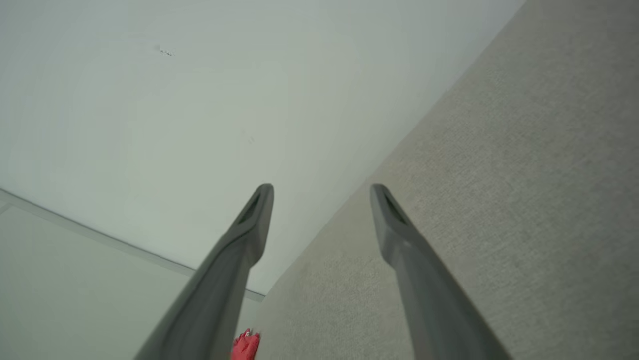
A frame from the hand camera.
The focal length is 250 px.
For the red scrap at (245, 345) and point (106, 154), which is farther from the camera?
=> point (106, 154)
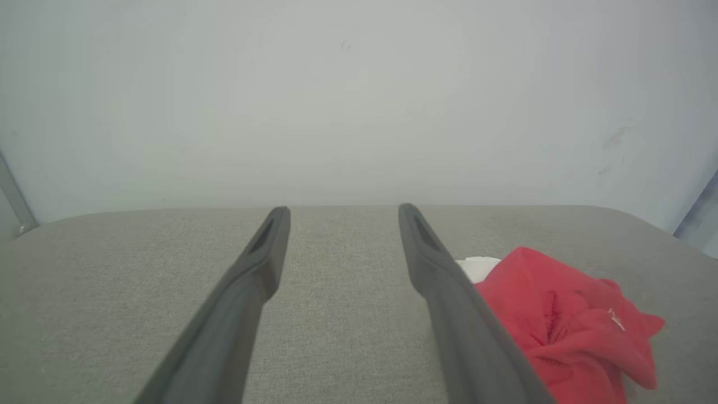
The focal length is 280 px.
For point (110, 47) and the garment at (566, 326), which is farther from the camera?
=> point (110, 47)
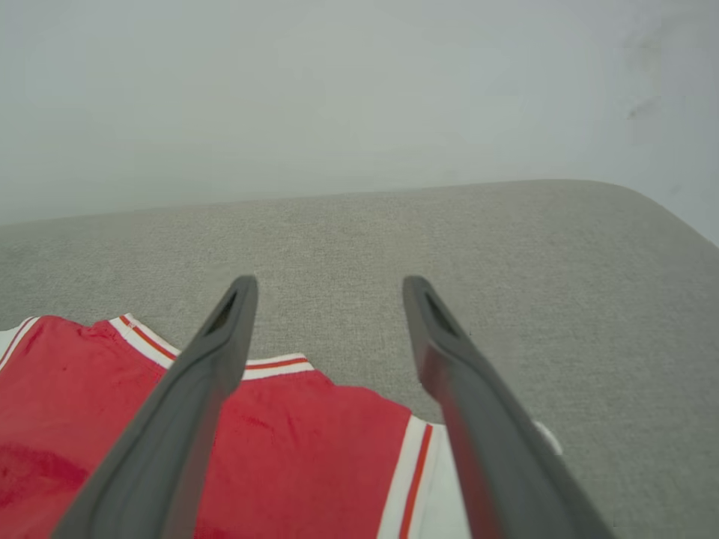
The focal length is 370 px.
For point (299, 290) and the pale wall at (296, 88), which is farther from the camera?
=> pale wall at (296, 88)
